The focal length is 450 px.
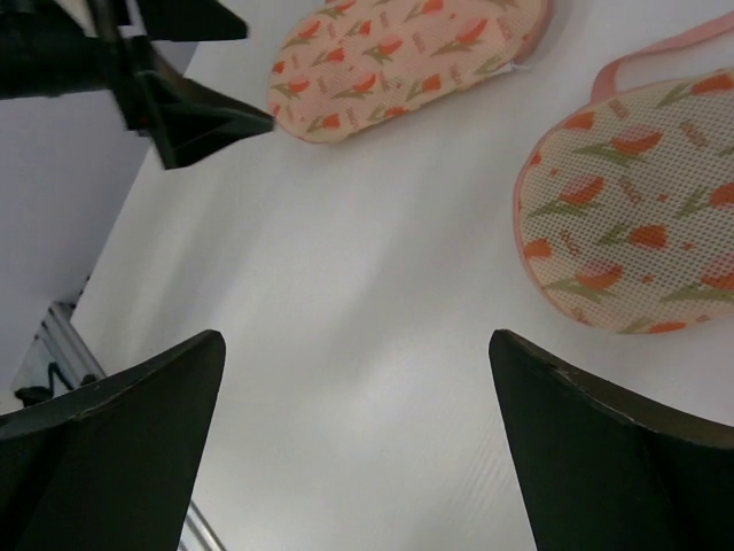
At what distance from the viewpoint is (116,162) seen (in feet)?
2.561

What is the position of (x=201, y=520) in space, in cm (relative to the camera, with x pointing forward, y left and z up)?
(52.6, 19.6, -28.5)

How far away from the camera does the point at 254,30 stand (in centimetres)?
64.3

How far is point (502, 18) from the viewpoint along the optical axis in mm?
386

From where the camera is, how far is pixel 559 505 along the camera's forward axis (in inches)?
3.91

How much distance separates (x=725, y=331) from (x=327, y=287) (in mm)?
343

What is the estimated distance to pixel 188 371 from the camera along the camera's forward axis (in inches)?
4.64

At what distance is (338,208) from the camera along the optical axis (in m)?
0.501

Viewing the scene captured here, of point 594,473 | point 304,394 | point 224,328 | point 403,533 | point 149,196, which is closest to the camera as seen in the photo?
point 594,473

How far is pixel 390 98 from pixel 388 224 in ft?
0.412

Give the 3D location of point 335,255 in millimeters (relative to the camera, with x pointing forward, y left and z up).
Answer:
(491, 34, 26)

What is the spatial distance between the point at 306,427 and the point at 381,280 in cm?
17.3

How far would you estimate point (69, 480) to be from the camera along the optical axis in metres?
0.071

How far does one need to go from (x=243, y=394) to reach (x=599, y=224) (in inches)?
16.25

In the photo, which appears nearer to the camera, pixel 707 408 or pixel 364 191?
pixel 707 408

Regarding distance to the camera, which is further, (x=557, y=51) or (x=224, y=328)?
(x=224, y=328)

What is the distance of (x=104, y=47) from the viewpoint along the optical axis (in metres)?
0.247

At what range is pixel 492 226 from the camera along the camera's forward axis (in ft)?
1.322

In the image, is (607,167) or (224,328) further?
(224,328)

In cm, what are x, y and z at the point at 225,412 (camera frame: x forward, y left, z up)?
(53.8, 17.0, -16.0)

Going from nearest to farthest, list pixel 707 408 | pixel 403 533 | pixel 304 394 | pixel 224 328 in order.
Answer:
pixel 707 408
pixel 403 533
pixel 304 394
pixel 224 328

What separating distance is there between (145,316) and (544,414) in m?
0.665

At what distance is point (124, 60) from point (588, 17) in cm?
37.6

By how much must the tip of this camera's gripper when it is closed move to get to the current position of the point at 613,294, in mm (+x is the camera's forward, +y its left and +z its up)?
(162, -175, 10)

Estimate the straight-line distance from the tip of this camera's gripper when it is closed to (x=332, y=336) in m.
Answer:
0.330

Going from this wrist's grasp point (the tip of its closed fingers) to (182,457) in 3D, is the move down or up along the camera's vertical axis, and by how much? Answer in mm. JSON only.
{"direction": "down", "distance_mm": 26}

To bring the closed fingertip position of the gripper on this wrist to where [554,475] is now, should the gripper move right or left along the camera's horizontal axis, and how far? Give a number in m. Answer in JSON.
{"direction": "right", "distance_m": 0.047}
